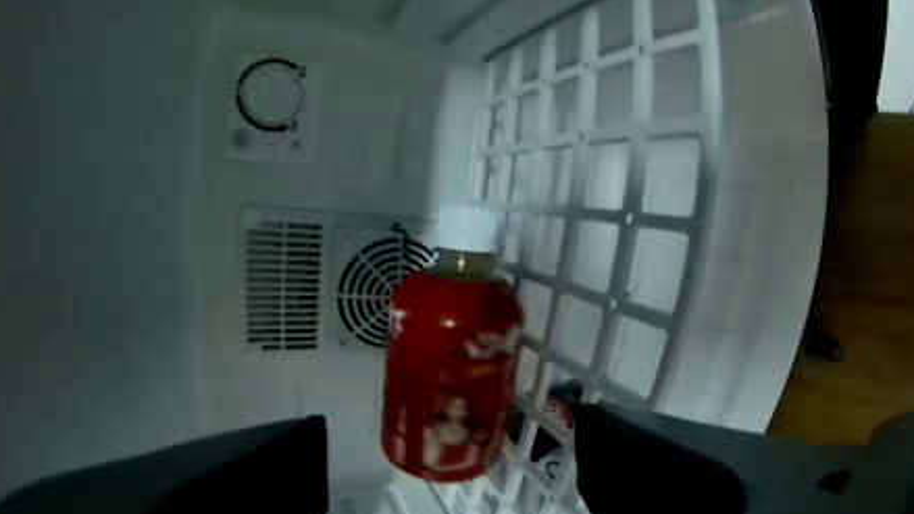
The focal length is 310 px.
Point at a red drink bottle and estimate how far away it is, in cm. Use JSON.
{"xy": [454, 375], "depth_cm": 12.9}
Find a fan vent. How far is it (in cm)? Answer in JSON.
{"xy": [365, 286], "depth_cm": 21.4}
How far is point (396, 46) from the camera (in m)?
0.189
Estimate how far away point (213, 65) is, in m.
0.148
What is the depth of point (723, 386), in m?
0.226
